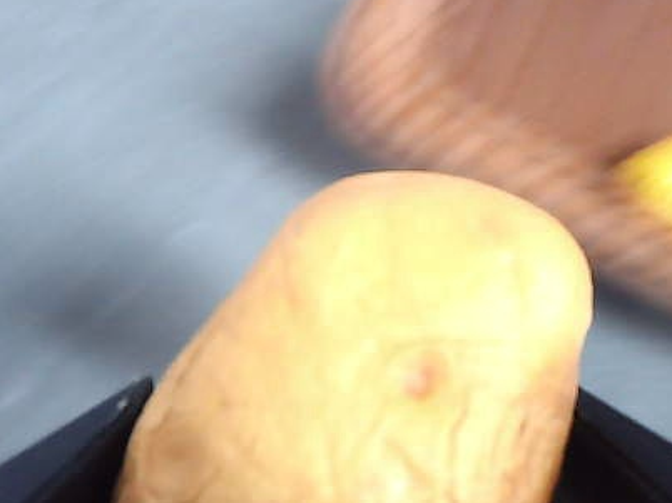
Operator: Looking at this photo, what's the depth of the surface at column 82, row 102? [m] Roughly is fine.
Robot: approx. 0.44 metres
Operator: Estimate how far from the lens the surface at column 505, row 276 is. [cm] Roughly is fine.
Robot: approx. 10 centimetres
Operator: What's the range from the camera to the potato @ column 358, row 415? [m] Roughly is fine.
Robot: approx. 0.09 metres
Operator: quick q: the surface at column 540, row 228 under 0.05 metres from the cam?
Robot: no
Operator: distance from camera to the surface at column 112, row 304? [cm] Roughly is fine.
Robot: approx. 39 centimetres
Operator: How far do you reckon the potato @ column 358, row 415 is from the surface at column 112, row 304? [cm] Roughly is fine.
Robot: approx. 32 centimetres
